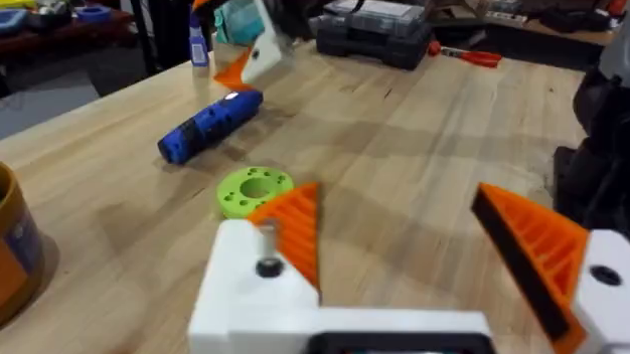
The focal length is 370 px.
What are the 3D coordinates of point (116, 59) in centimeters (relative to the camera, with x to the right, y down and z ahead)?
(-144.9, -85.4, 265.4)

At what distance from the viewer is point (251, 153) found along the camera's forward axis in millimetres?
512

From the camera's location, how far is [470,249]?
1.271ft

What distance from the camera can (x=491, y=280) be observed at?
358 mm

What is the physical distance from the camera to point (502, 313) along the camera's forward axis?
0.33 metres

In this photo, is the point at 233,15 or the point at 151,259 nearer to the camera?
the point at 151,259

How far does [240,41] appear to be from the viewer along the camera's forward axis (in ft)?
2.32

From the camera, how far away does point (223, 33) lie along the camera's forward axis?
0.69 metres

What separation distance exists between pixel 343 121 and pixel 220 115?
196 mm

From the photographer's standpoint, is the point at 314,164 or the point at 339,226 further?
the point at 314,164

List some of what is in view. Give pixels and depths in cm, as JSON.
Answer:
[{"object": "dark toolbox", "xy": [377, 35], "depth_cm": 79.7}]

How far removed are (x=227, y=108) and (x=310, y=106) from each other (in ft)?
0.52

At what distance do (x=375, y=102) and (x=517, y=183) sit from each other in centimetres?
27.3

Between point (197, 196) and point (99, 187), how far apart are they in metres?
0.12

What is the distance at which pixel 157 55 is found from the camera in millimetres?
2548

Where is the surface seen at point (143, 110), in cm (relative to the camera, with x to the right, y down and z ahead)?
(-28.4, -11.1, 60.3)

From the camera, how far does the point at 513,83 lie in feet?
2.47
